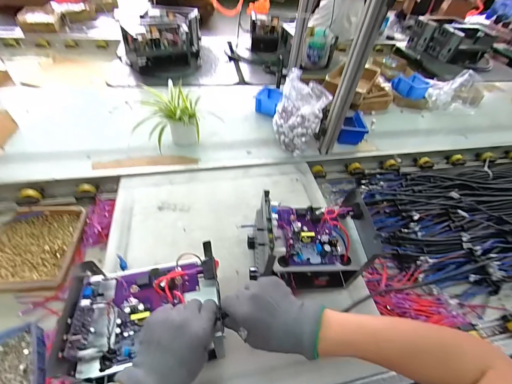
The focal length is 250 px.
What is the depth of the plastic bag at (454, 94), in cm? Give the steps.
Edges: (424, 95), (485, 95)
Actual size: about 26.7 cm
Size in the image = 485 - 424 = 61 px
Distance = focal length * actual size / size in the image = 250 * 26.7 / 61 = 109.4 cm
